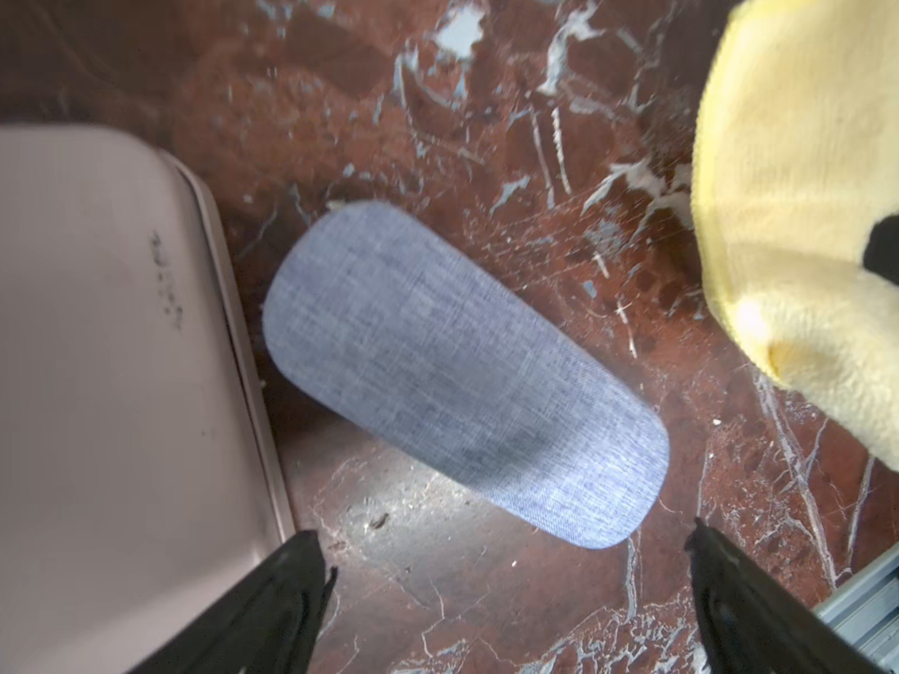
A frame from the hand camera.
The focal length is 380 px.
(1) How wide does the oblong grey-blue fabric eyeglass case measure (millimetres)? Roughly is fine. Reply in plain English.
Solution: Best guess: 58 millimeters.
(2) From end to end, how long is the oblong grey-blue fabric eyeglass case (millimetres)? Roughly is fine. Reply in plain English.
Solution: 153 millimeters, roughly.
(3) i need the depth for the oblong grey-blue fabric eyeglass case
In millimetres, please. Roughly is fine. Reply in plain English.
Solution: Roughly 113 millimeters.
